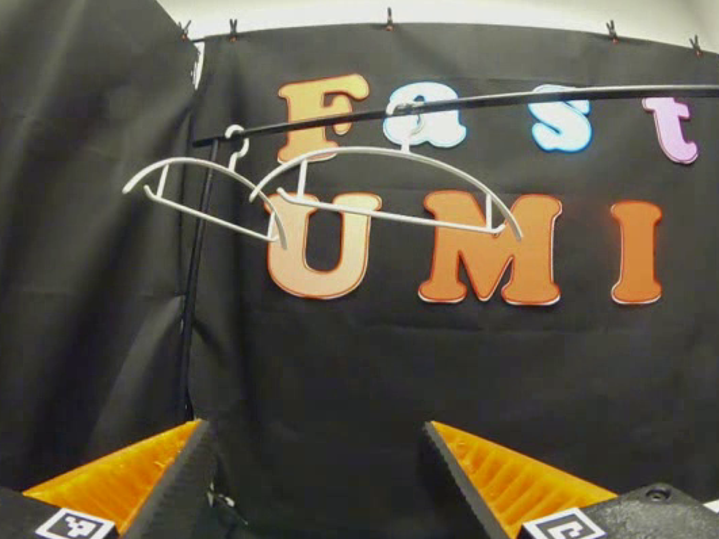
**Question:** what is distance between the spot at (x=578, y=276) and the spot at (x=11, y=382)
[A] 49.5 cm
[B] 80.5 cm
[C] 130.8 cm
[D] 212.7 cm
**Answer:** C

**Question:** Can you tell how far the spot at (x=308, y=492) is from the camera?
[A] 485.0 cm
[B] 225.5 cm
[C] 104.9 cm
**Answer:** C

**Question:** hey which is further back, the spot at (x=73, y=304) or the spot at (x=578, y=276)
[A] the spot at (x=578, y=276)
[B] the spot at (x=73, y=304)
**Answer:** A

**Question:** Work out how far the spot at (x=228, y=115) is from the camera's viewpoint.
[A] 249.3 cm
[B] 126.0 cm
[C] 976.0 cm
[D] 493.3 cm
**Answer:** B

